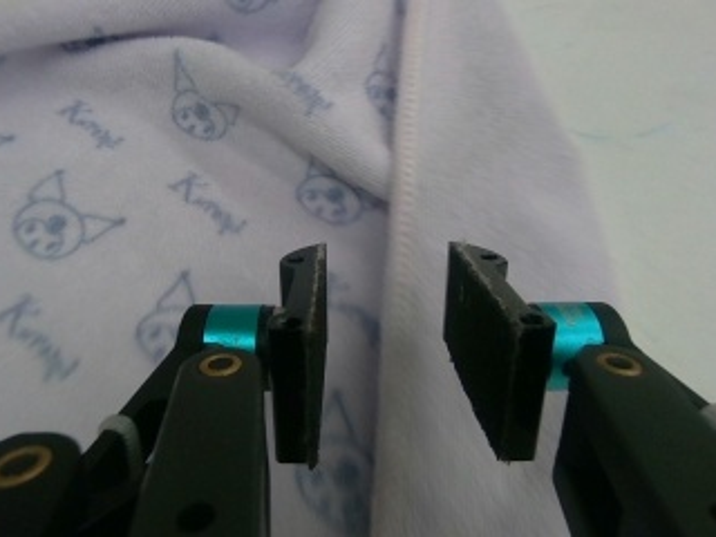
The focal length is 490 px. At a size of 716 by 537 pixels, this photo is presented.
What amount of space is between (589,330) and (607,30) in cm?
18.1

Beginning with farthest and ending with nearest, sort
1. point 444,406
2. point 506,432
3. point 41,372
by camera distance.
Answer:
point 41,372
point 444,406
point 506,432

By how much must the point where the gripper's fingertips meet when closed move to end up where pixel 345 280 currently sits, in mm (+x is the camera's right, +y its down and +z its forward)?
(-7, -3, 14)

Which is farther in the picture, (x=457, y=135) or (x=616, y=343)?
(x=457, y=135)

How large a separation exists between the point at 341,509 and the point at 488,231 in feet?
0.269

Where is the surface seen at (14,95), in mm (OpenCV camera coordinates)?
(-111, -56, 151)

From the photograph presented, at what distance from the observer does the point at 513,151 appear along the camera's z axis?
16.3cm

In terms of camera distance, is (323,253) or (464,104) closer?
(323,253)

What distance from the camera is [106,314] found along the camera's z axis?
11.7cm

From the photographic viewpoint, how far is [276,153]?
137mm

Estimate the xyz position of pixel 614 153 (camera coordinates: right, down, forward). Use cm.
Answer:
(8.8, -4.0, 17.0)

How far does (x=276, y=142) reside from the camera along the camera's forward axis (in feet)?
0.454

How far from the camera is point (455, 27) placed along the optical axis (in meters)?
0.175

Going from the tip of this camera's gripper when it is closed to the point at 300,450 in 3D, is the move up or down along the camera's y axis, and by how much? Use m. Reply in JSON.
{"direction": "down", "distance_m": 0.023}

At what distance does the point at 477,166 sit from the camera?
5.95 inches

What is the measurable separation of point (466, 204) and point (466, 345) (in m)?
0.060

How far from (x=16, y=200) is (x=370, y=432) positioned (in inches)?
4.46

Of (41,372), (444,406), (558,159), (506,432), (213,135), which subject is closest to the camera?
(506,432)

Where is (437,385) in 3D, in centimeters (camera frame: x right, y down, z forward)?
(1.6, 2.3, 9.7)

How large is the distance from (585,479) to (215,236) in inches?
3.69

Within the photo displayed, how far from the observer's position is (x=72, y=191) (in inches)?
5.07

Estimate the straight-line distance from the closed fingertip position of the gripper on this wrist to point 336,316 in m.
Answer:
0.021

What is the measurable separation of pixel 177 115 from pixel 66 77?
0.148 feet

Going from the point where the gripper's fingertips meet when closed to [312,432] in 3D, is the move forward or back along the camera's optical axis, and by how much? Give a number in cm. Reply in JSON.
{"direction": "back", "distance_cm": 3.4}

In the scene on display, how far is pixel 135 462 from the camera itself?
0.205 feet

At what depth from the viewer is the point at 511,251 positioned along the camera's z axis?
13.9 centimetres
